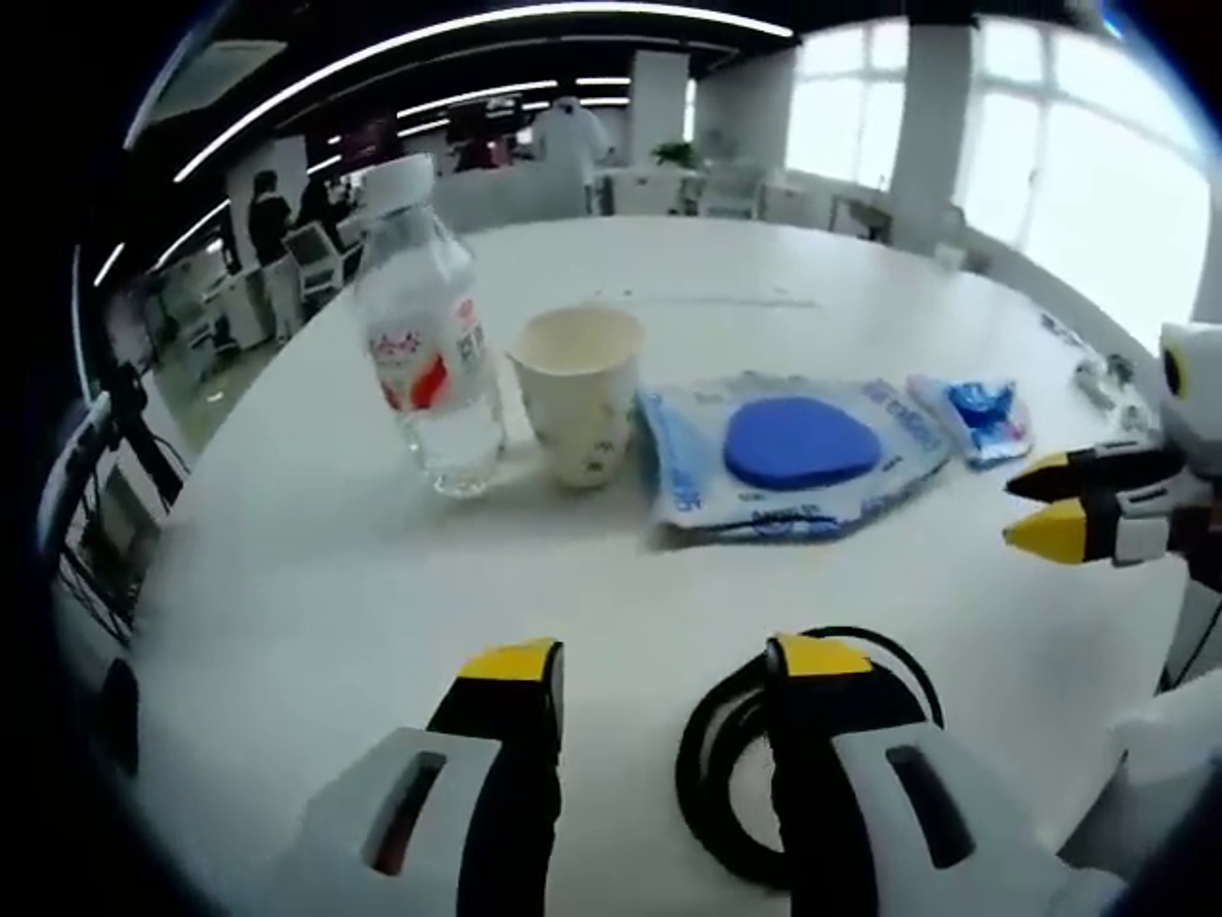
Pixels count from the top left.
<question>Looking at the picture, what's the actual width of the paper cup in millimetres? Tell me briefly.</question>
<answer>The physical width of the paper cup comes out to 52 millimeters.</answer>
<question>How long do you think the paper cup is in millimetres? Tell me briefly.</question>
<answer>The longest visible dimension of the paper cup is 96 millimeters.</answer>
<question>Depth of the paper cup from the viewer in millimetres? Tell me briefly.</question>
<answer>Along the camera's viewing axis, the paper cup is 213 millimeters out.</answer>
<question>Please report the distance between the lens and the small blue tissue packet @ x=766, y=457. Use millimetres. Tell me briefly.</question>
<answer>The small blue tissue packet @ x=766, y=457 lies at roughly 225 millimeters from the camera.</answer>
